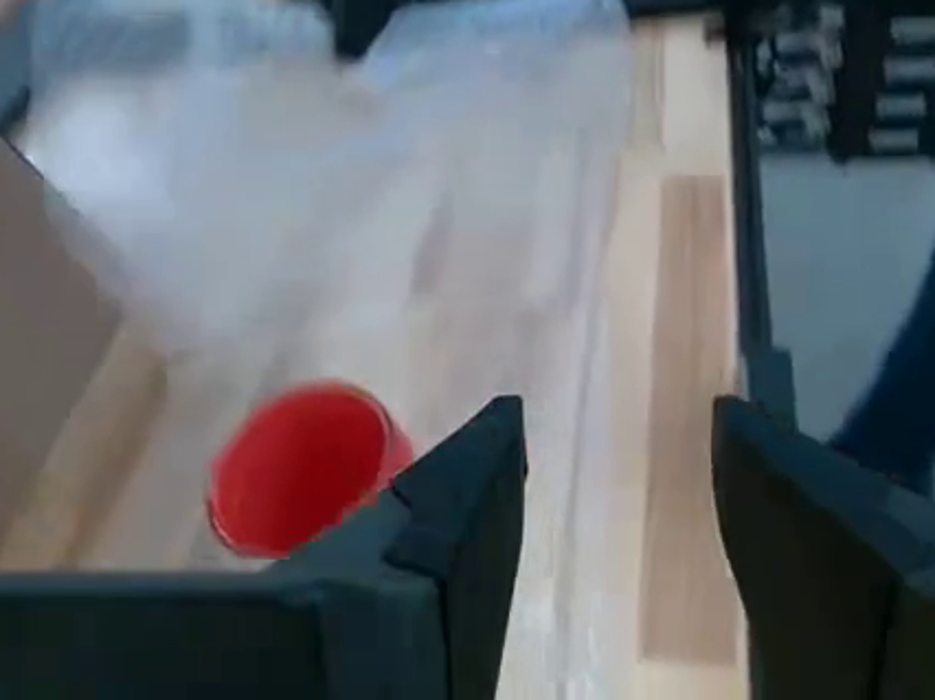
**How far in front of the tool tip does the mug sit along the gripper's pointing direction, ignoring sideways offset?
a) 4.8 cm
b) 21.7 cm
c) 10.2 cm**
b

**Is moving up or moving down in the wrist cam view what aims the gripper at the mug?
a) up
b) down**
b

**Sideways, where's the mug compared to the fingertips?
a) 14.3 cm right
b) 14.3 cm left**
b

